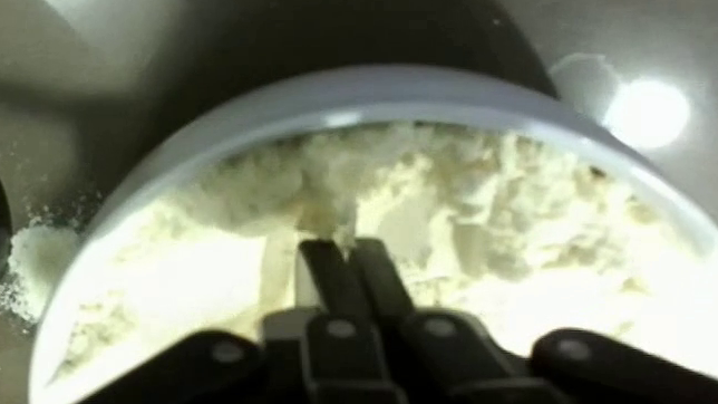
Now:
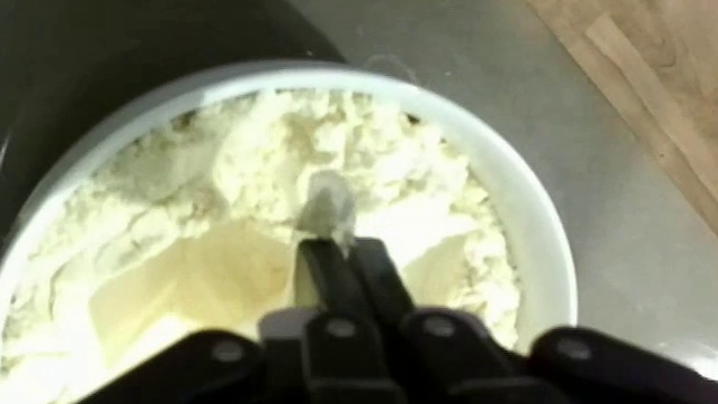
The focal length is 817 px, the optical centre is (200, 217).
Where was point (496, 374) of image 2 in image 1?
on the gripper
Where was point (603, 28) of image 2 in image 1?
out of view
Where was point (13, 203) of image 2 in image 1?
[122, 163]
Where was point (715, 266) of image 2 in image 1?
out of view
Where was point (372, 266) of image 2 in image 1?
on the gripper
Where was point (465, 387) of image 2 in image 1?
on the gripper
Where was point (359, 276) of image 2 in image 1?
on the gripper
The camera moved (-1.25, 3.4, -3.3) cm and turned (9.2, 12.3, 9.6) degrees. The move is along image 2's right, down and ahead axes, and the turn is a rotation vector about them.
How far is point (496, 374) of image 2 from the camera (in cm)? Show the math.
In image 1: it moves with the camera, so can't triangulate
Depth by eye ≈ 11.2 cm
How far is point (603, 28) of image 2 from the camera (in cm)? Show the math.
In image 1: out of view, so can't triangulate
Depth by eye ≈ 123.7 cm
